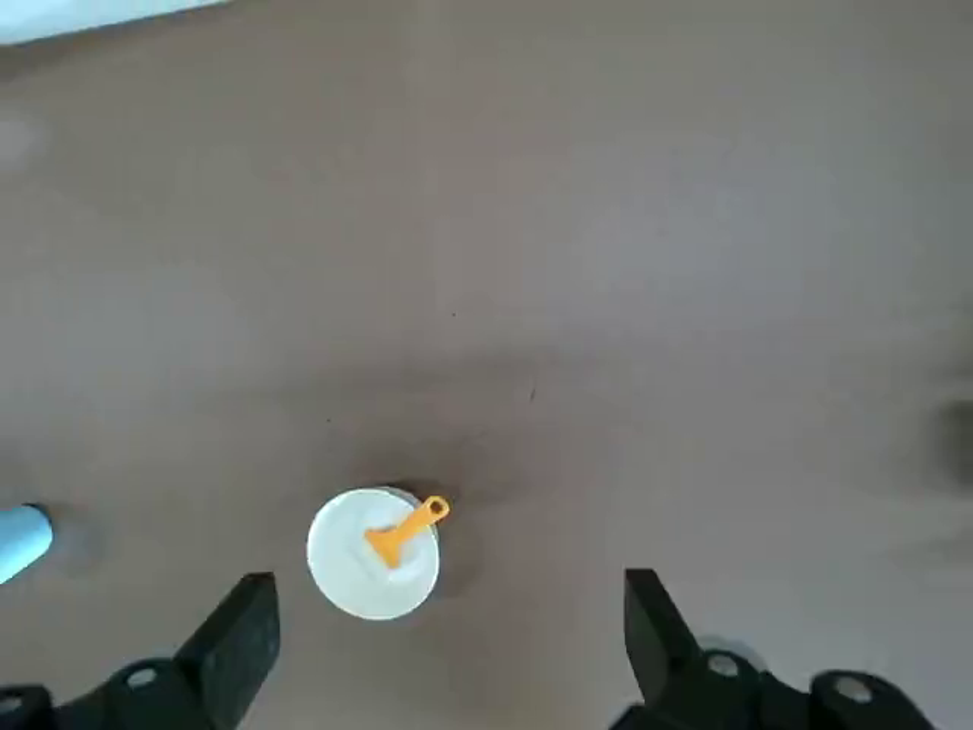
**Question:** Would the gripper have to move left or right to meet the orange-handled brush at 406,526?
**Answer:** left

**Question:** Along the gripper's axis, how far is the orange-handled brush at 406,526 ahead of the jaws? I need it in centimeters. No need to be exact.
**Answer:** roughly 34 centimeters

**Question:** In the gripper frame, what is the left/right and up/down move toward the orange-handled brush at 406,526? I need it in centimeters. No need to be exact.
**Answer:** 6 centimeters left; 12 centimeters down

